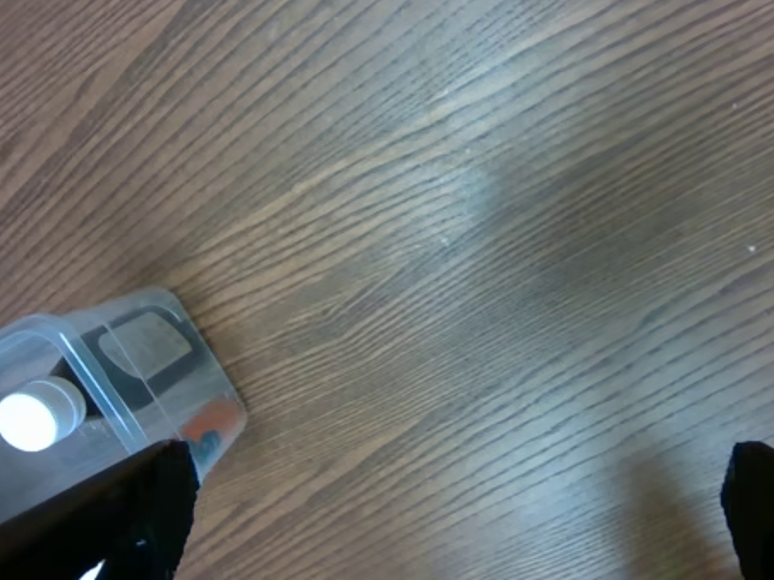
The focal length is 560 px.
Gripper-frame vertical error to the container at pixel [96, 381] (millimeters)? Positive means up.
-89
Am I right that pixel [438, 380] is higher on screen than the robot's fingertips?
yep
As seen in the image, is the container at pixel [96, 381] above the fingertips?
yep
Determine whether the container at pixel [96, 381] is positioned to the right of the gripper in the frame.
nope
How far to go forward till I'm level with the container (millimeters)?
147
